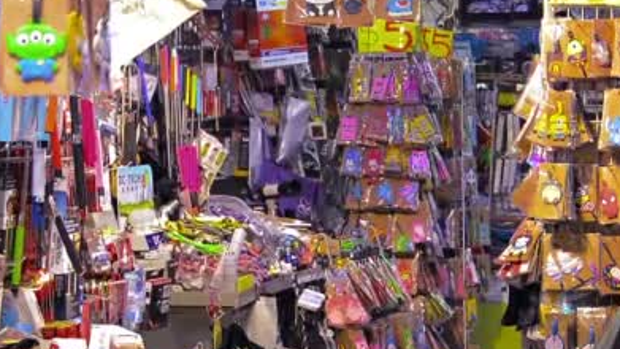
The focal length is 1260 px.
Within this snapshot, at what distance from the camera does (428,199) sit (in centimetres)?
911

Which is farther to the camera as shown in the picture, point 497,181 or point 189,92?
point 497,181

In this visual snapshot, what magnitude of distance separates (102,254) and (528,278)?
221cm

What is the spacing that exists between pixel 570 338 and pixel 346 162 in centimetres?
318

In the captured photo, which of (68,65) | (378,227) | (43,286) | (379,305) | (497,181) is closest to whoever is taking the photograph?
(68,65)

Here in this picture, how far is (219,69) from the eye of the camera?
7792mm

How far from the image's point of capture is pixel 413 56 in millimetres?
8797

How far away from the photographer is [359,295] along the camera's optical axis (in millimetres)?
7349

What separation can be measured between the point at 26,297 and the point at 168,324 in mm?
1616

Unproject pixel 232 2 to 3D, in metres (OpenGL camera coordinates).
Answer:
(-0.50, 1.11, -8.18)

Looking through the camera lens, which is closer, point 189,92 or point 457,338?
point 189,92

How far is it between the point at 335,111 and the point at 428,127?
0.99 metres

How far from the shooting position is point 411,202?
8821 mm

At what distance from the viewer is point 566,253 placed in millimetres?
5906

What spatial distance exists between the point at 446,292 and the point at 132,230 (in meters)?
4.33

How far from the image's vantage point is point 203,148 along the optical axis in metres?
7.07

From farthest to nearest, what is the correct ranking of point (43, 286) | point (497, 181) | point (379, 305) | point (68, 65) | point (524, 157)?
point (497, 181), point (379, 305), point (524, 157), point (43, 286), point (68, 65)

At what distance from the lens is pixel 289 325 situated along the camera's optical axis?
22.4ft

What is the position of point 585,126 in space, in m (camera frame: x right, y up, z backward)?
(1.28, 0.23, -5.84)

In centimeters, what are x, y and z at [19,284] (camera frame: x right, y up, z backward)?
(-101, -38, -444)

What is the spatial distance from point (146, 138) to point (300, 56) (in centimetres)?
206

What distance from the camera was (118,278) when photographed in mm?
5209

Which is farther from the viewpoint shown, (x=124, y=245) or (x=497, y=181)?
(x=497, y=181)
